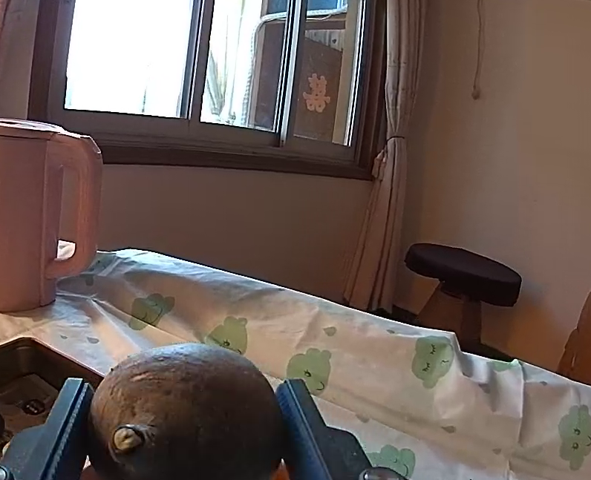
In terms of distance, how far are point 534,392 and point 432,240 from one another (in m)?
2.263

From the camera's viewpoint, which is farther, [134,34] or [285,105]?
[285,105]

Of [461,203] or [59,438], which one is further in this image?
[461,203]

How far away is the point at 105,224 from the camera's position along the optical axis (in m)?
1.314

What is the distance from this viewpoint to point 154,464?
8.0 cm

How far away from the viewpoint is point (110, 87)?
131.5 centimetres

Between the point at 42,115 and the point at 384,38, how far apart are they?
185.5 centimetres

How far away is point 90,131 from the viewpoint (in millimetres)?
1246

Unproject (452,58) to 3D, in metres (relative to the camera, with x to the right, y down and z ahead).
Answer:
(0.964, -1.039, 2.416)

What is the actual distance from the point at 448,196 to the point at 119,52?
1.906 m

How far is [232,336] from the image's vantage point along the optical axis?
1.508ft

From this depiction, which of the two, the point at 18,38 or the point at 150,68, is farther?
the point at 150,68

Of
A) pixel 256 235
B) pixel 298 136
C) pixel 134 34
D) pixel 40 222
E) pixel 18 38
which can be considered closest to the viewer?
pixel 40 222

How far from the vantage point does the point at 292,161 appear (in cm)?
195.1

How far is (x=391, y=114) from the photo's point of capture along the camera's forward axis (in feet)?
7.615

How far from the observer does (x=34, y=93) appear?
1.044 meters

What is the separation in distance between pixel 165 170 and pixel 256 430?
4.733 feet

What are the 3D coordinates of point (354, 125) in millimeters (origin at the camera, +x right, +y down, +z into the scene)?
(330, -599, 2363)

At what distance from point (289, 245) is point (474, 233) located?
3.635 ft

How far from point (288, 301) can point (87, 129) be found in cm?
104.1

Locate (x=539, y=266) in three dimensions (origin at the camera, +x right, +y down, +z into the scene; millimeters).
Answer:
(1339, 116, 2216)

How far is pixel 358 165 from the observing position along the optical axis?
94.59 inches

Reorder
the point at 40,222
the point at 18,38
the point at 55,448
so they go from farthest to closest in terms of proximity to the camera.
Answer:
the point at 18,38 > the point at 40,222 > the point at 55,448
